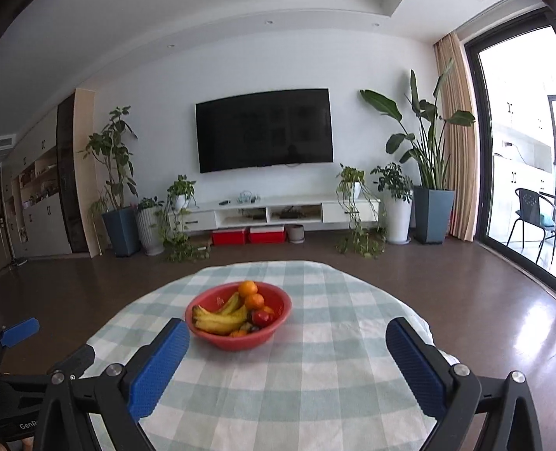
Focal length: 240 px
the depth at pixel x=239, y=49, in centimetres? around 204.6cm
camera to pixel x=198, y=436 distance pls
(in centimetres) around 19.6cm
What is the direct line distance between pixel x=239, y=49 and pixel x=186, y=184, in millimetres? around 1599mm
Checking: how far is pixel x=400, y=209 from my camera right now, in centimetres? around 195.8cm
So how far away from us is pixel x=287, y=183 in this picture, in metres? around 2.382m
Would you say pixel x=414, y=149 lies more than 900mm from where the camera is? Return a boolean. true
